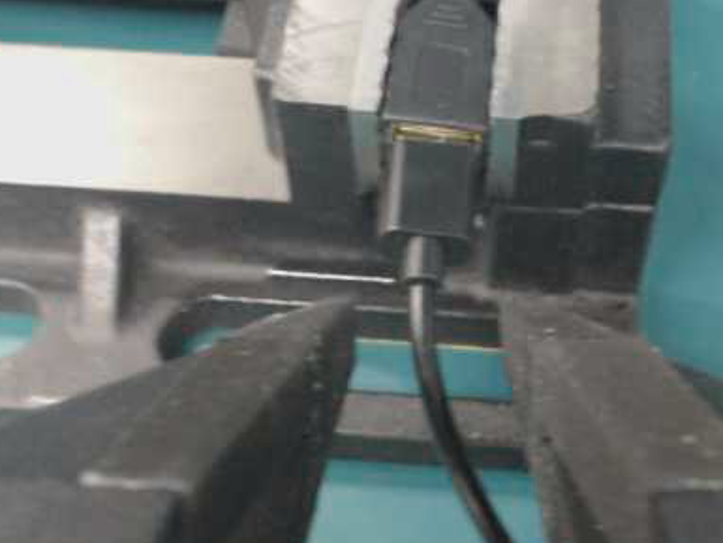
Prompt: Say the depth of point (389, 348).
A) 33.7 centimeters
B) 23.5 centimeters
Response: B) 23.5 centimeters

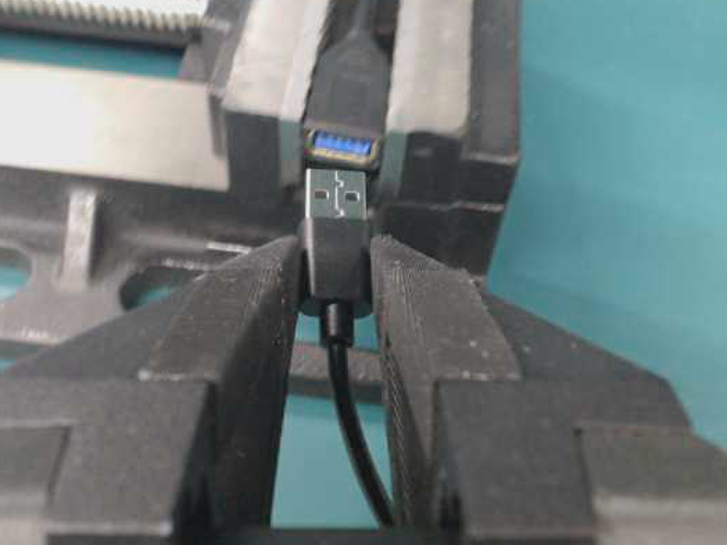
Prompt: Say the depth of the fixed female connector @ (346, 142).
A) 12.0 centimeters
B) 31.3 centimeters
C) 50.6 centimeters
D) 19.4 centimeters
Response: D) 19.4 centimeters

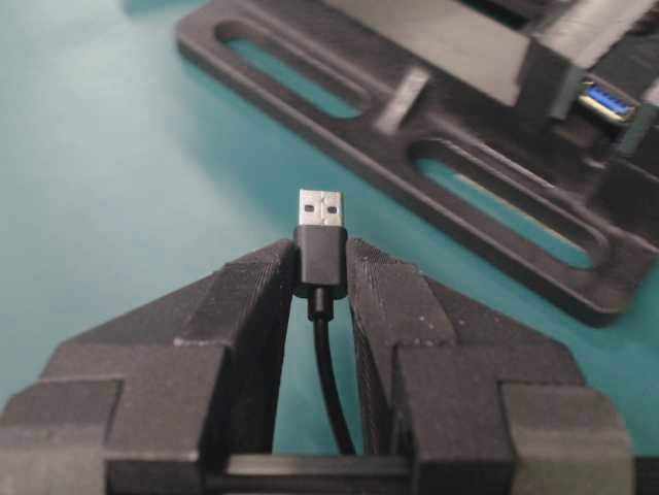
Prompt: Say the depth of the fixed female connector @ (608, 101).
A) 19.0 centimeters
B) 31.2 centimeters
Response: A) 19.0 centimeters

